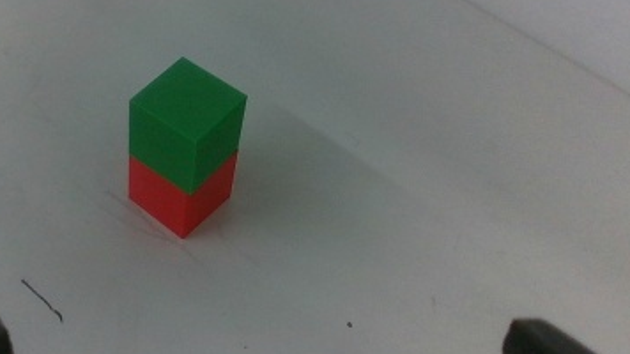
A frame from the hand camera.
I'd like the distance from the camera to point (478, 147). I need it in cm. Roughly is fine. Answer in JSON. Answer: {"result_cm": 62}
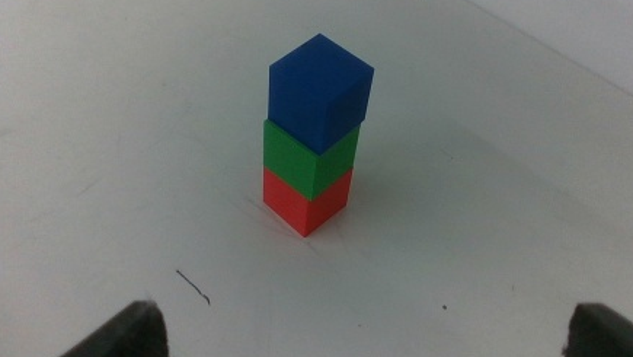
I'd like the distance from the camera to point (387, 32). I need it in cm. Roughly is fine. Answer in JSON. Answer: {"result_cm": 68}
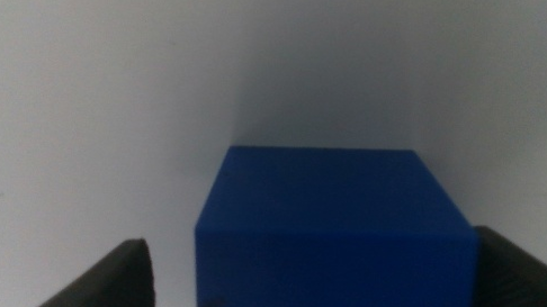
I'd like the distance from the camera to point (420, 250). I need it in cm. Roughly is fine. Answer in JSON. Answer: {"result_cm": 10}
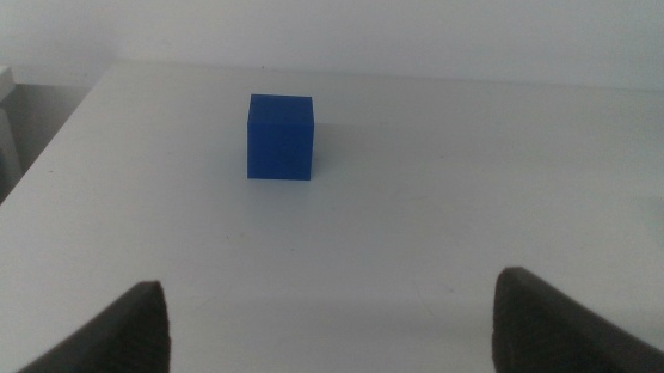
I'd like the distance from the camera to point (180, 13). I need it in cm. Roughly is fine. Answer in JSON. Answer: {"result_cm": 59}
